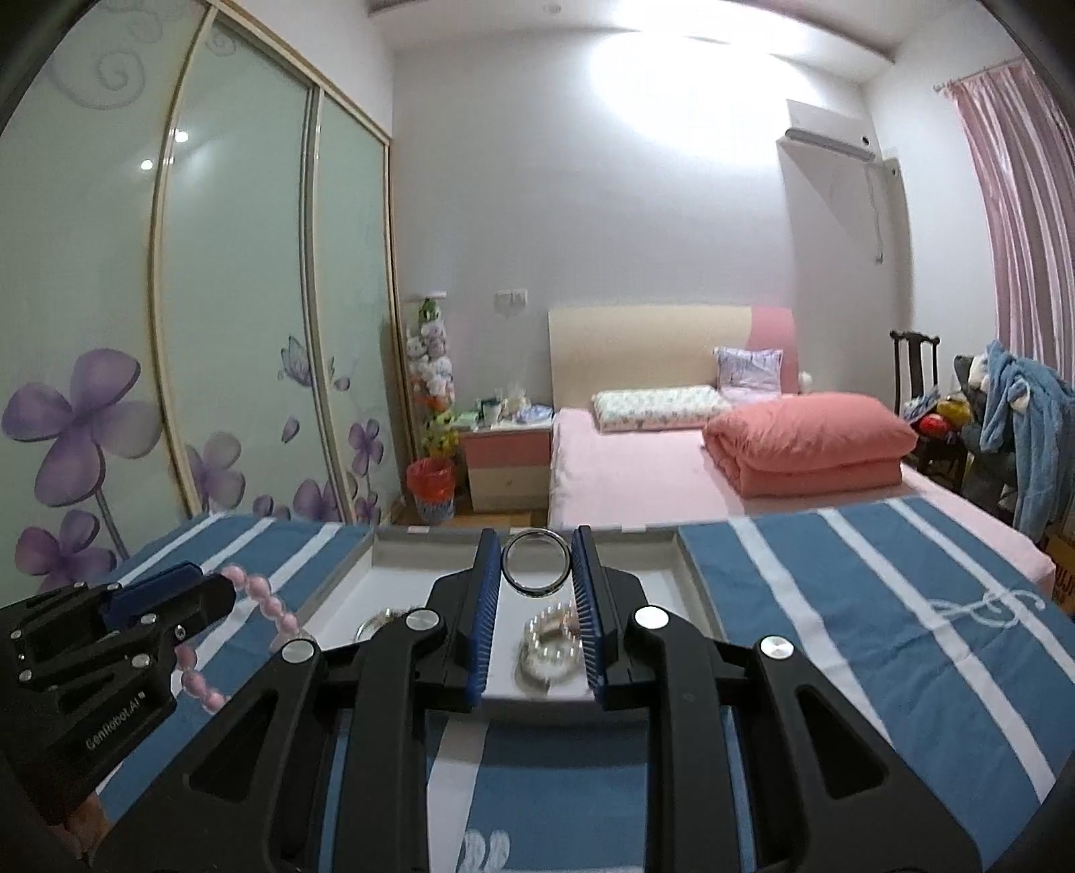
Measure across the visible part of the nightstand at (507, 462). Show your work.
Actual span ≈ 45.4 cm
Edge pixels: (505, 424), (511, 509)
Apparent span = √((511 − 505)² + (509 − 424)²) = 85 px
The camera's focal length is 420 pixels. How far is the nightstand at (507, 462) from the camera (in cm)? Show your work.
Depth = focal length × actual span ÷ apparent span = 420 × 45.4 ÷ 85 = 224.3 cm
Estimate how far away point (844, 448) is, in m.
1.020
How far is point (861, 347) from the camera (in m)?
2.102
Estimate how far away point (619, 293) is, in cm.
217.9
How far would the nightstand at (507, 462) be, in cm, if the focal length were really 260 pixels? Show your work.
Depth = focal length × actual span ÷ apparent span = 260 × 45.4 ÷ 85 = 138.9 cm
